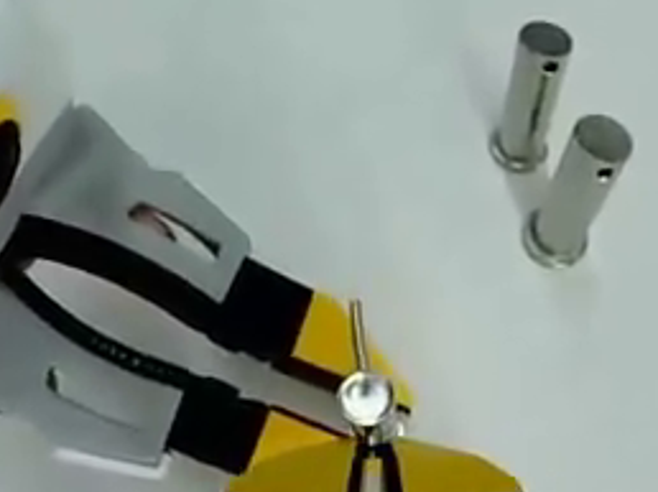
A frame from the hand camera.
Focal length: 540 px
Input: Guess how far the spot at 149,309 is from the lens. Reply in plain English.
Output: The camera is separated from the spot at 149,309 by 209 mm.
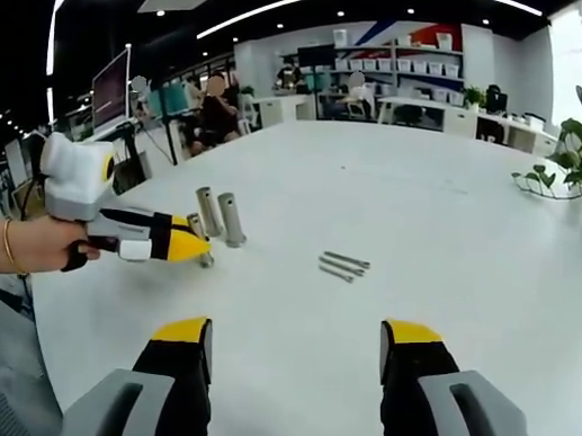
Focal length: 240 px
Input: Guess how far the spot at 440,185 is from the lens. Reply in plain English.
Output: The camera is separated from the spot at 440,185 by 390 mm.
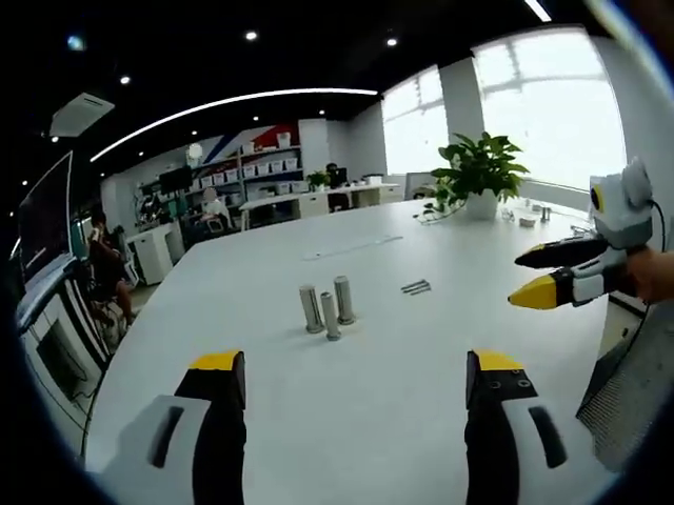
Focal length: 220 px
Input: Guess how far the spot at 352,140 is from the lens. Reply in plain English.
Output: The camera is separated from the spot at 352,140 by 5689 mm.
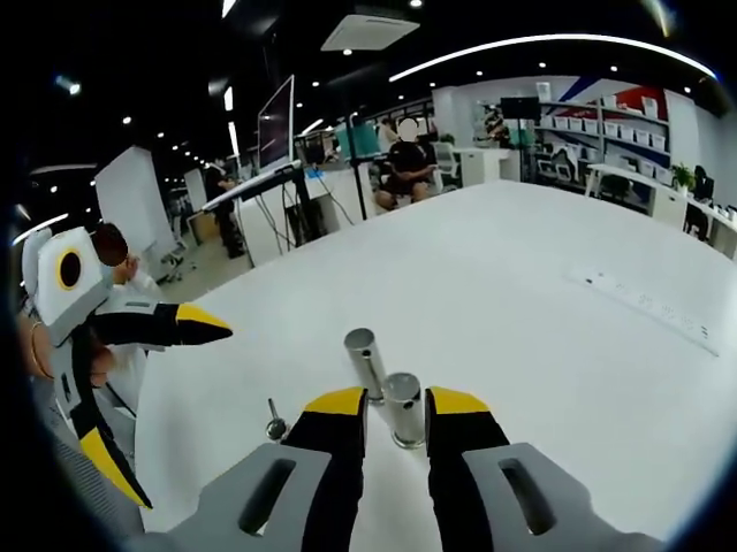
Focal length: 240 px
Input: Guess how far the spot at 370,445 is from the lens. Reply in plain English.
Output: The camera is separated from the spot at 370,445 by 143 mm.
